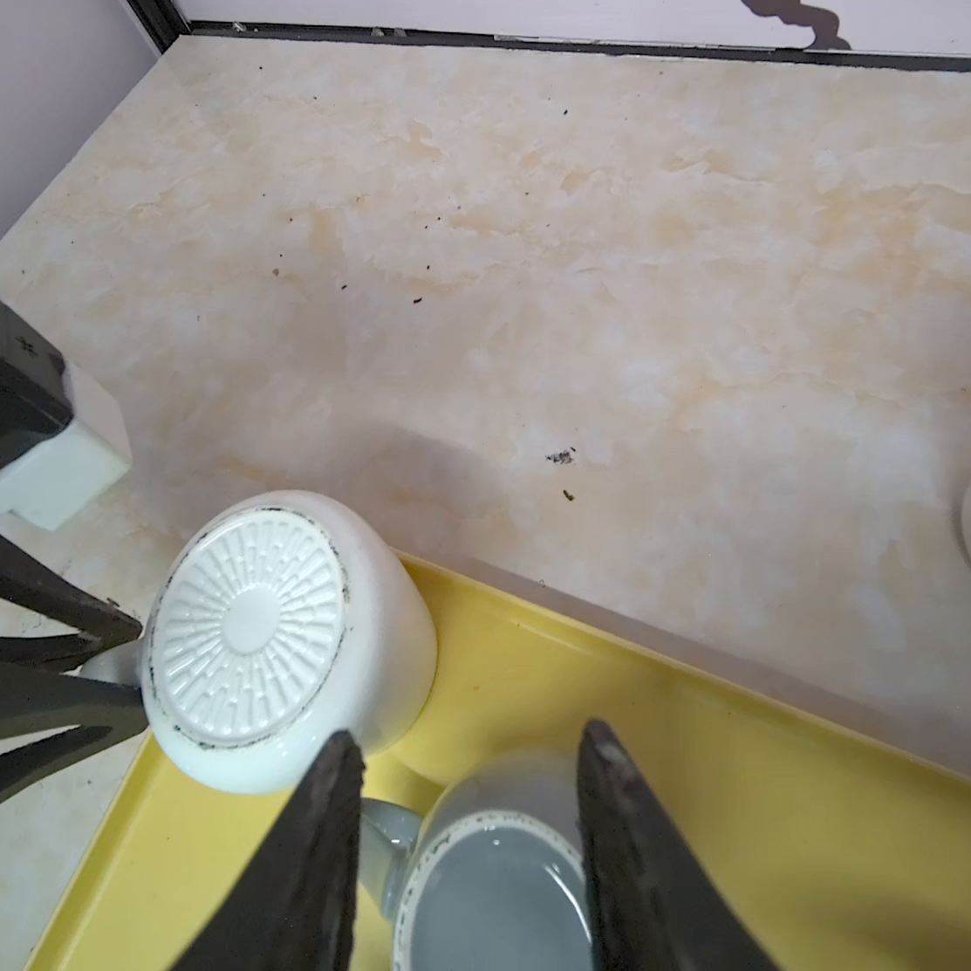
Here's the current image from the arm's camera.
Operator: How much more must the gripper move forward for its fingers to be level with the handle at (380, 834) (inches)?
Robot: I'd say 1.8 inches.
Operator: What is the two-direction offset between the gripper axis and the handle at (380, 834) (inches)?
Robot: The gripper should go 1.1 inches to the left and 3.8 inches down.
